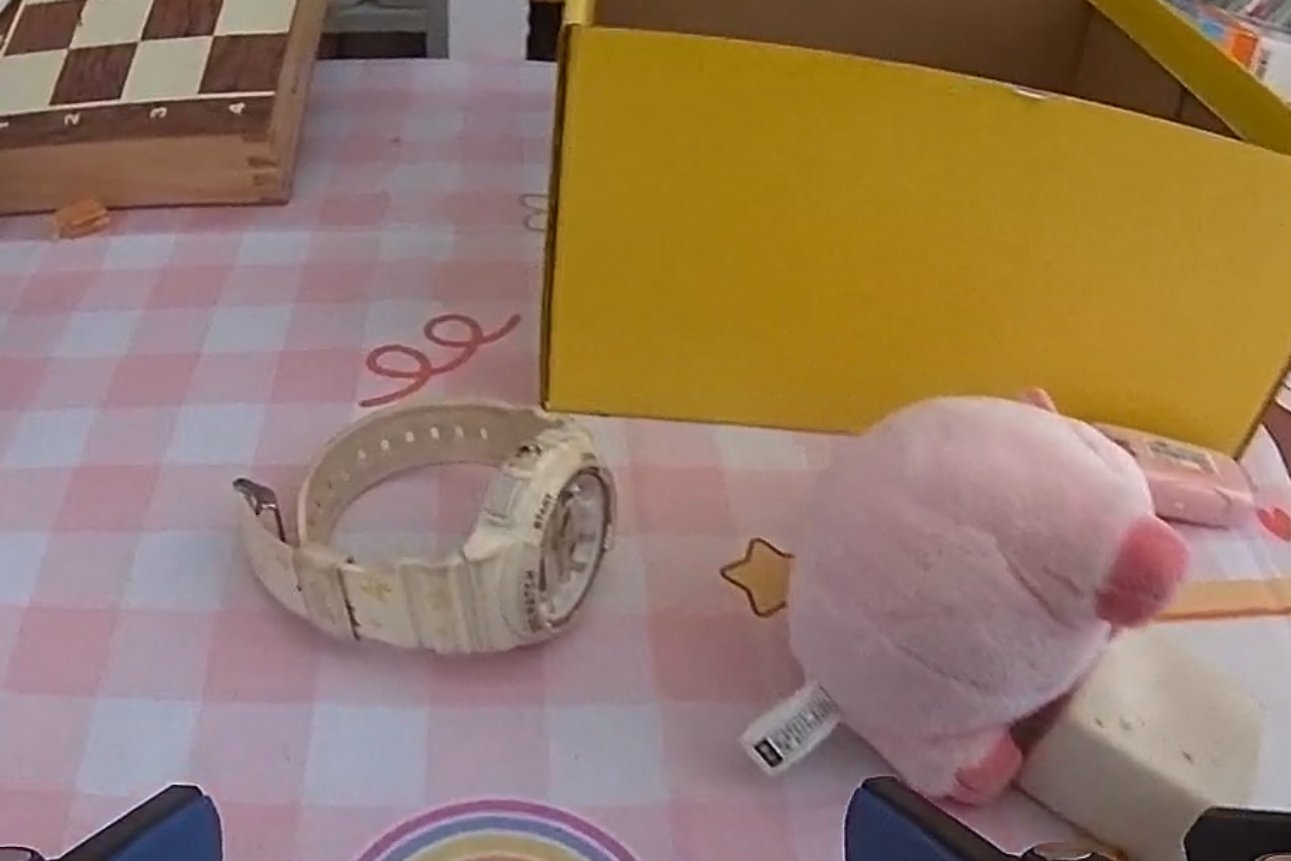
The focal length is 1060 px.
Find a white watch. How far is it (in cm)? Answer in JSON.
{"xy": [525, 567], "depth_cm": 22.1}
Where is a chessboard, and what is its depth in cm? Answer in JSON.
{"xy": [149, 69], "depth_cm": 35.5}
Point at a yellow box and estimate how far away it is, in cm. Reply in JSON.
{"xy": [863, 166], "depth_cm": 24.3}
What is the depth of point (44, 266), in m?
0.357
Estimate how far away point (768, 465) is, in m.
0.299
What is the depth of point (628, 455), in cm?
29.9
